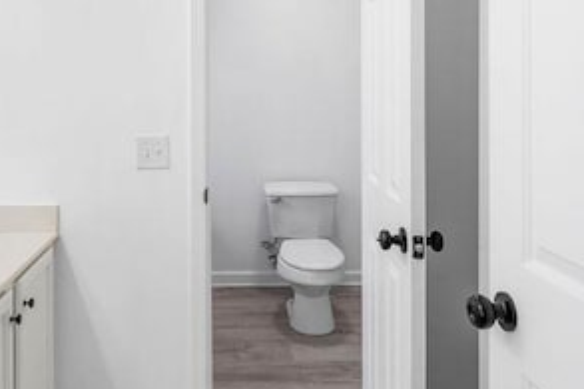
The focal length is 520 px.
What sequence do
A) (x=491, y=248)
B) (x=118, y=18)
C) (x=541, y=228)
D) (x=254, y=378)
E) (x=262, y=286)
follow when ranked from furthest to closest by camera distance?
(x=262, y=286), (x=254, y=378), (x=118, y=18), (x=491, y=248), (x=541, y=228)

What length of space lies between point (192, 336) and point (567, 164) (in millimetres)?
1520

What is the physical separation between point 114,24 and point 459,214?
146 cm

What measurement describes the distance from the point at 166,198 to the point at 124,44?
0.59 m

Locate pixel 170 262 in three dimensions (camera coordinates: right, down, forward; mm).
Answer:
(-469, 243, 1943)

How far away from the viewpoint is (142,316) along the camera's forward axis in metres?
1.96

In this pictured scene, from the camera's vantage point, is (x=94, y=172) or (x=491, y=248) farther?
(x=94, y=172)

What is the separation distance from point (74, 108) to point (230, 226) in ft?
6.25

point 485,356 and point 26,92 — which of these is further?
point 26,92

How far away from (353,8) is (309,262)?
1.78m

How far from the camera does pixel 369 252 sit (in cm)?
186

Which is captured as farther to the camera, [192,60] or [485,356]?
[192,60]

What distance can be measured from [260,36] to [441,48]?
1733 mm

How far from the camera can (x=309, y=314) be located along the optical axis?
2.97m

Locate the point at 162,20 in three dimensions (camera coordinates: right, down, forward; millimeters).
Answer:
(-486, -644, 1796)

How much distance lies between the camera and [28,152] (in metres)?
1.81

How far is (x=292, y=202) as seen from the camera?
338cm

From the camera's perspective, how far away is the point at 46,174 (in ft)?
6.03

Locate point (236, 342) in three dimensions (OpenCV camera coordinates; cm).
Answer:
(-33, 76, 289)

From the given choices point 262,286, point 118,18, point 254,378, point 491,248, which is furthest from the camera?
point 262,286

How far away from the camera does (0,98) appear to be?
1767 mm

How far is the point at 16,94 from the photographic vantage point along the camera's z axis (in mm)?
1773

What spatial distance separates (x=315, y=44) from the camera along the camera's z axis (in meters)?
3.48
